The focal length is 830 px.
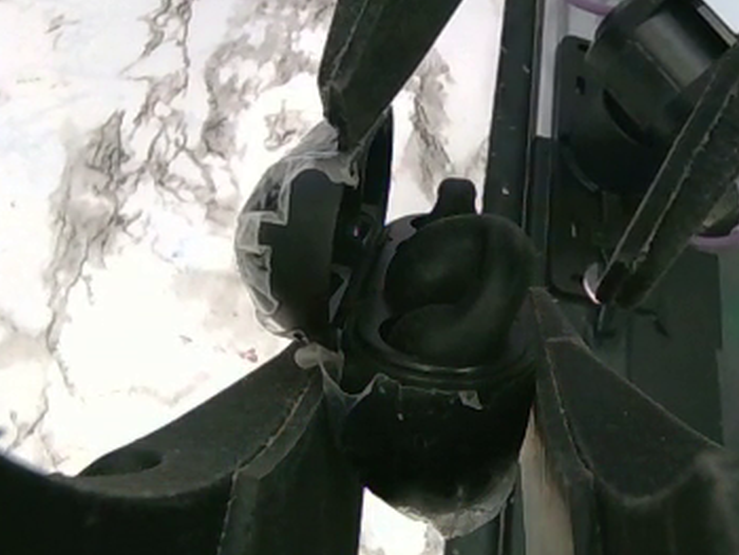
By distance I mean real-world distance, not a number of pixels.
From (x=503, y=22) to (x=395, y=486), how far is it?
0.508 metres

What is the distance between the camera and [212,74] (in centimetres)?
48.3

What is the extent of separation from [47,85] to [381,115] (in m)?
0.400

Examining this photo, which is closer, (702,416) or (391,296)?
(391,296)

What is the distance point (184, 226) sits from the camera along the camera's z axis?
0.440 m

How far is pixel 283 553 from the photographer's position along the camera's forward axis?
0.255 ft

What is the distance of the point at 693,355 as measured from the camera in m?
0.470

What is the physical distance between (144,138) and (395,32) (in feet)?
1.256

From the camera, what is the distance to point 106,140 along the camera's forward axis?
1.482 ft

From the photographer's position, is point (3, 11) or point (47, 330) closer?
point (47, 330)

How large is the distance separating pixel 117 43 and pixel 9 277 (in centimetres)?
15.0

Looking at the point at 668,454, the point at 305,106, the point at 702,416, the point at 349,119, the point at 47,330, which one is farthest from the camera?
the point at 305,106

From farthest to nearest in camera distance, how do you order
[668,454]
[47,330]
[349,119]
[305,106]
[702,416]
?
[305,106], [702,416], [47,330], [349,119], [668,454]

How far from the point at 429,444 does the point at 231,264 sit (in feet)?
1.156

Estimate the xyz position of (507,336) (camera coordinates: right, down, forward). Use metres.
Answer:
(0.017, 0.007, 0.103)

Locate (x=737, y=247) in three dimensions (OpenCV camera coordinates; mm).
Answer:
(239, -18, 511)

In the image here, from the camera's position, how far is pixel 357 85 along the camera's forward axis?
0.096 m

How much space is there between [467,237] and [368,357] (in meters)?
0.029

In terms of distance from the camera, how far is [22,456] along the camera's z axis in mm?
380

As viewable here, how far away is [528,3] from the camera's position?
0.570 metres

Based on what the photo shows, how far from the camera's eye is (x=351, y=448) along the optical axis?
10.0 centimetres

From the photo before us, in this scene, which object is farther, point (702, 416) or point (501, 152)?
point (501, 152)

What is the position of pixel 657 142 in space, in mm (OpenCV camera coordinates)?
(151, -71, 415)
